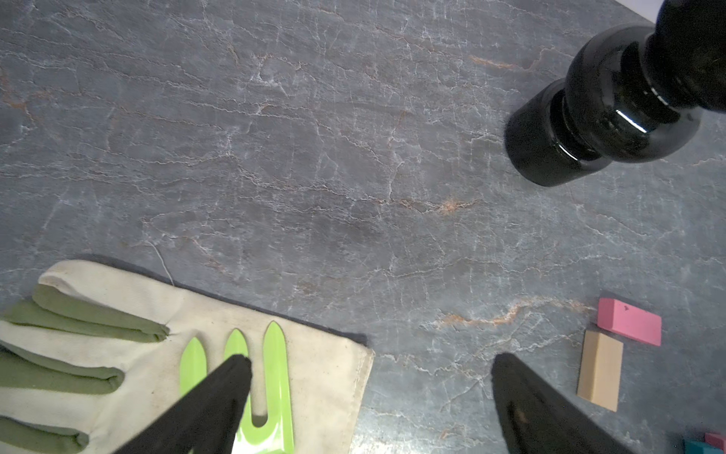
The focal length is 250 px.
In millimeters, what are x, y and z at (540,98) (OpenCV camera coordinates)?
(166, -111, 243)

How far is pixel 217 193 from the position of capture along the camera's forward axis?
8.30 inches

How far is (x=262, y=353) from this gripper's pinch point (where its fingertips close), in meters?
0.131

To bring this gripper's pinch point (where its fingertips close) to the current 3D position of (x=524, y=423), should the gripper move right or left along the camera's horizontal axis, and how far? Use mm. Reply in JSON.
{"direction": "right", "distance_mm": 48}

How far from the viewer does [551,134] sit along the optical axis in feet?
0.752

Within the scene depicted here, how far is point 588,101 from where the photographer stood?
0.192 meters

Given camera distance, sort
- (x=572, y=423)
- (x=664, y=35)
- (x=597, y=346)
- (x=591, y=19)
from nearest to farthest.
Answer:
(x=572, y=423) → (x=664, y=35) → (x=597, y=346) → (x=591, y=19)

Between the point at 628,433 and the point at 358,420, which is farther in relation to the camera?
the point at 628,433

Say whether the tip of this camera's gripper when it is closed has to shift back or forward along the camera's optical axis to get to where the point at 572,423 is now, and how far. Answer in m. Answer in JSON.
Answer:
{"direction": "back", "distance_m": 0.034}

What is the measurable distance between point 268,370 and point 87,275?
0.139 metres

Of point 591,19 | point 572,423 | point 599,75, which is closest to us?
point 572,423

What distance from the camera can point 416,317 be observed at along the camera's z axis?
22.5 cm

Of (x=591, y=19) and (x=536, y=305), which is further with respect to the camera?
(x=591, y=19)

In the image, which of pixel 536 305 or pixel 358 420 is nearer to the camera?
pixel 358 420

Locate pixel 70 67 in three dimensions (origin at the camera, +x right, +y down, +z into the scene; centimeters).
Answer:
(-23.9, -11.8, 20.5)

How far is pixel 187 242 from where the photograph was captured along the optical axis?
201 millimetres

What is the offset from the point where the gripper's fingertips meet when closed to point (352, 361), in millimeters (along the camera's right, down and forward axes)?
(-11, 52, 107)

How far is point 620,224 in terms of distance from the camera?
0.942ft

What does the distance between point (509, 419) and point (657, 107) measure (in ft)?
0.725

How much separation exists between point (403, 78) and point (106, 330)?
0.312 m

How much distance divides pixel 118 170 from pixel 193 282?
101mm

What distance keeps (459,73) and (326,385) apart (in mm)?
312

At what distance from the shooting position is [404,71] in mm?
266

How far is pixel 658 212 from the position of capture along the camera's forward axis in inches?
11.85

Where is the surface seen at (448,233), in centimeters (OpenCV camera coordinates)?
(7.9, 0.9, 24.5)

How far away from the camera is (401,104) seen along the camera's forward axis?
0.258 meters

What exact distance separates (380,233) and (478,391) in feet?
0.513
